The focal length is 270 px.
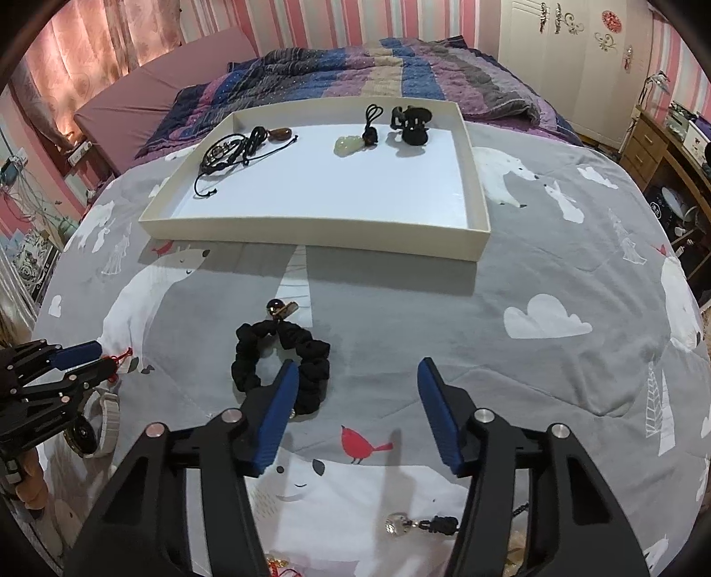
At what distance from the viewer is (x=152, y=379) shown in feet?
0.547

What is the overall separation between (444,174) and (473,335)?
166 mm

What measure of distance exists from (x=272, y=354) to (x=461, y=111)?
3.289 ft

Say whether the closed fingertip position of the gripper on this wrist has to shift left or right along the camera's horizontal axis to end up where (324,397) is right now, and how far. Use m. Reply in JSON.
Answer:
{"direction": "left", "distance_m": 0.020}

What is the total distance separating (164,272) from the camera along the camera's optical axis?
21.9 centimetres

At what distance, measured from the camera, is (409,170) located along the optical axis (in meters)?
0.251

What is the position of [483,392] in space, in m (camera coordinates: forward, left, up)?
(0.147, -0.078, -0.061)

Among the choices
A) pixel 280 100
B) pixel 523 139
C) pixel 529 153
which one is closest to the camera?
pixel 529 153

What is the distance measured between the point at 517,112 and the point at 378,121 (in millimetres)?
836

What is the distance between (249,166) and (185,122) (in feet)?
4.419

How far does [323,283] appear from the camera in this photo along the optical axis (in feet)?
0.640

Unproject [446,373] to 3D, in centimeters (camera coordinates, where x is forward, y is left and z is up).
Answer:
(15.6, -5.5, -5.0)

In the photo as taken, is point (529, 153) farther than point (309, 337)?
Yes

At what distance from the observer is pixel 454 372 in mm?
156

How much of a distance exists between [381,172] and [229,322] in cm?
19.6

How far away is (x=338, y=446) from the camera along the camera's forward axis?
140 millimetres

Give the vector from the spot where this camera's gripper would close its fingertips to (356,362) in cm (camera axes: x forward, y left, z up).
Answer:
(3.6, 0.1, -0.7)

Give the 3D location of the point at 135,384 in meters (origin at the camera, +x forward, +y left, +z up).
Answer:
(0.165, 0.186, -0.078)

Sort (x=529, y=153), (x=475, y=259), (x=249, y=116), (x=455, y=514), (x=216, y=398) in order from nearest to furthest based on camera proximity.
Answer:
(x=455, y=514) < (x=216, y=398) < (x=475, y=259) < (x=529, y=153) < (x=249, y=116)

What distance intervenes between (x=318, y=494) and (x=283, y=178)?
27.9 cm

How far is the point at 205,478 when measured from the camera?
0.153 ft

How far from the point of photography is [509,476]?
47 mm

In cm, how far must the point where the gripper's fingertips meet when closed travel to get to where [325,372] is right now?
3.0

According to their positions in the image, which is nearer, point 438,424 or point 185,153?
point 438,424

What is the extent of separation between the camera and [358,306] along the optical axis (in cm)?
18.4

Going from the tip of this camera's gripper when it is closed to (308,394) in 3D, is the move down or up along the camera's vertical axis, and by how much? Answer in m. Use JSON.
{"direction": "down", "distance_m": 0.022}

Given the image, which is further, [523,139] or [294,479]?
[523,139]
